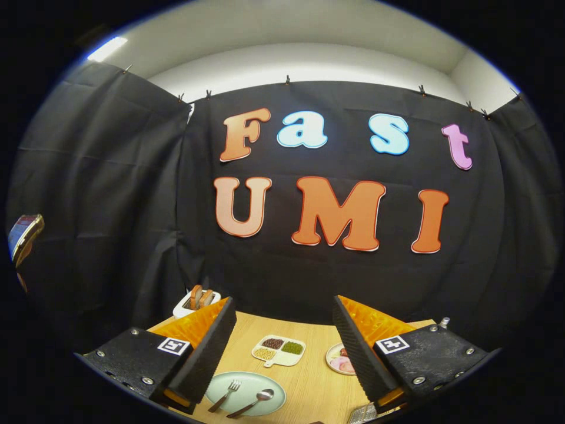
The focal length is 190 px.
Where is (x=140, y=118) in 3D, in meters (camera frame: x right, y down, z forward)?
(-0.750, -0.582, 0.691)

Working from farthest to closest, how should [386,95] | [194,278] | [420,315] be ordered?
[194,278] > [386,95] > [420,315]

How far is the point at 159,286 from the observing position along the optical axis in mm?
810

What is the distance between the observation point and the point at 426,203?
64.3 cm

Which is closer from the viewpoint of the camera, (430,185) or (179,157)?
(430,185)

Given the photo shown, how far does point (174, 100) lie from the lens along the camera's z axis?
88.6 cm

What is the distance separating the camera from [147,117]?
0.732 m

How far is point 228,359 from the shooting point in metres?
0.411

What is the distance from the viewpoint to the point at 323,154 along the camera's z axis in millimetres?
780

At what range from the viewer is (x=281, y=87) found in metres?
0.853

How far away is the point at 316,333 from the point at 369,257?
419mm

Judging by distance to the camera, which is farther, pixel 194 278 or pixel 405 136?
pixel 194 278

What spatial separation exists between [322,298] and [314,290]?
60 millimetres

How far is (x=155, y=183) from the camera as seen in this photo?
837 millimetres

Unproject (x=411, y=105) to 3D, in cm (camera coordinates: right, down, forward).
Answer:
(63.4, -62.1, 65.5)

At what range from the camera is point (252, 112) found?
89.0 centimetres

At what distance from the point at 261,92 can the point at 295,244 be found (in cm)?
94.6

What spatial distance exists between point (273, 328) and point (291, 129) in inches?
39.25

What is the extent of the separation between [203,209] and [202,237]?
0.171 meters

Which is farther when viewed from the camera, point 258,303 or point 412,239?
point 258,303

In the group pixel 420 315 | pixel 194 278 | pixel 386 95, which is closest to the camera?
pixel 420 315

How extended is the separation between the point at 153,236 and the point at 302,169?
823 millimetres

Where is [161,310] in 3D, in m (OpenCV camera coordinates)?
(-0.692, 0.629, 0.794)
